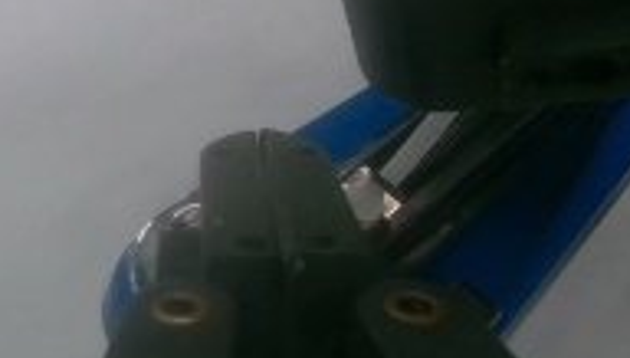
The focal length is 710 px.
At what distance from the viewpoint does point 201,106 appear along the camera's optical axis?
0.168 m

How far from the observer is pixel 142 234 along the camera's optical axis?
12.0 centimetres

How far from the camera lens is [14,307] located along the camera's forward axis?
0.419 feet

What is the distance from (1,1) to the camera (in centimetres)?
17.7

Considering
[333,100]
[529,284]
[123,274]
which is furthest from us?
[333,100]

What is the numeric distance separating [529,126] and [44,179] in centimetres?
9.9

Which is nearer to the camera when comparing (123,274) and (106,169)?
(123,274)

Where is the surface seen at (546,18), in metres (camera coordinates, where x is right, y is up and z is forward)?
(0.025, 0.018, 0.084)

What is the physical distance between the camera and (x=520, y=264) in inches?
5.64

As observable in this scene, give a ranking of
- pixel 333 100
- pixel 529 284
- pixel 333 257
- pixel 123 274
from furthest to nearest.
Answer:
pixel 333 100
pixel 529 284
pixel 123 274
pixel 333 257

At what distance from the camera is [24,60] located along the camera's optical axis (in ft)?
0.544

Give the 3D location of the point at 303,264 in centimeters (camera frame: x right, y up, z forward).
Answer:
(-0.1, -0.8, 6.5)

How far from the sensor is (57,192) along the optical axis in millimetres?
145

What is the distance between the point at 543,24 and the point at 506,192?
68mm

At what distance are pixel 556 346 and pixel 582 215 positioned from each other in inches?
1.08

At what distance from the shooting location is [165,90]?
168mm

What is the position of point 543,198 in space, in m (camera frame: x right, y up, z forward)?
(0.044, -0.004, 0.152)

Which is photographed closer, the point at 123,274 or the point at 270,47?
the point at 123,274

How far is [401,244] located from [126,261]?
0.047m

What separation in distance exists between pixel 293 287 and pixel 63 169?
9.9 centimetres

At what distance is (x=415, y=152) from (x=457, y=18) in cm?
4.6

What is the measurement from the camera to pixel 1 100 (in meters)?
0.157

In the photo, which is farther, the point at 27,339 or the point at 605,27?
the point at 27,339
